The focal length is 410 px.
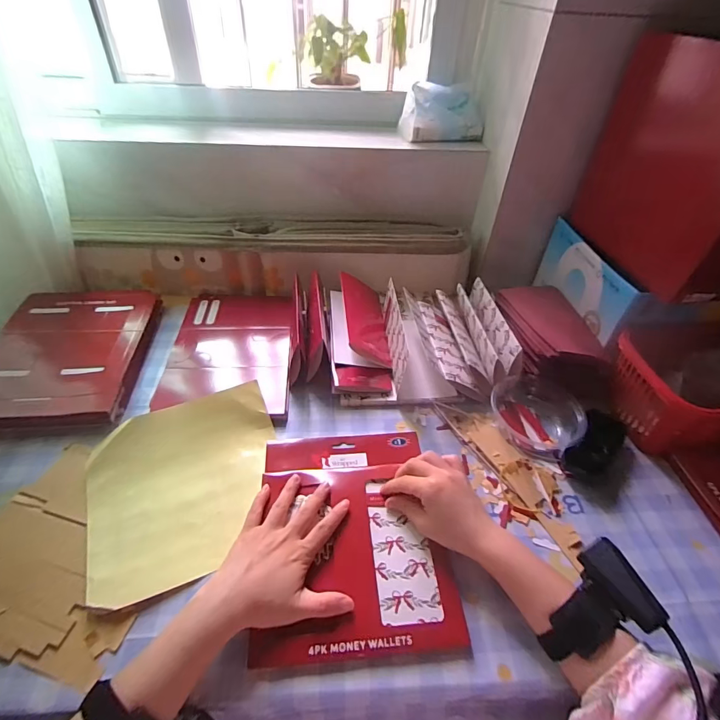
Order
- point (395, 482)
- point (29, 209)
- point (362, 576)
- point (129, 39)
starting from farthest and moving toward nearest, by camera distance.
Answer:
point (129, 39) > point (29, 209) > point (395, 482) > point (362, 576)

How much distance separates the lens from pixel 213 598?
1.115 feet

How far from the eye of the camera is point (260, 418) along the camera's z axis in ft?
1.740

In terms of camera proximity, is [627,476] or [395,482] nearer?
[395,482]

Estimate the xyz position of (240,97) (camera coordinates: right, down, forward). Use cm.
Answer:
(-24.4, -53.5, 82.9)

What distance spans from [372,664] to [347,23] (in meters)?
1.151

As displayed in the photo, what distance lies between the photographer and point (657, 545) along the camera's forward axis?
44.7cm

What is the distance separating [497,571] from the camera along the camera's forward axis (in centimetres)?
37.8

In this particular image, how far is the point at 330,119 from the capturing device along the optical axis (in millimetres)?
863

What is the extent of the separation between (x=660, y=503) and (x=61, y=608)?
63.8 cm

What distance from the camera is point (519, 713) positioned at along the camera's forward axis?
44.2 cm

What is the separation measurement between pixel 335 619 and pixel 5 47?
0.770 metres

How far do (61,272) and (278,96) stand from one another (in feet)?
1.792

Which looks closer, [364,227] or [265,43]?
[364,227]

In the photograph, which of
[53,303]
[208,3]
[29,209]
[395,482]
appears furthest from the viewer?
[208,3]

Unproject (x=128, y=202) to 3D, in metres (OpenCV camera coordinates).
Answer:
(-0.396, -0.269, 0.693)

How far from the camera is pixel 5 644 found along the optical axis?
1.155ft

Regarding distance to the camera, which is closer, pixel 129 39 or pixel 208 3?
pixel 129 39

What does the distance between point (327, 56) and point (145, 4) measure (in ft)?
1.117

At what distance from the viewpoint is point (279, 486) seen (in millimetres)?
466

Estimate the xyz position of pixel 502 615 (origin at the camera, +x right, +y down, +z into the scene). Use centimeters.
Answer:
(13.6, 24.4, 39.3)

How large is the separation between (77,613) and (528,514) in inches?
18.21

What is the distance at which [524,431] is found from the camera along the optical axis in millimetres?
543
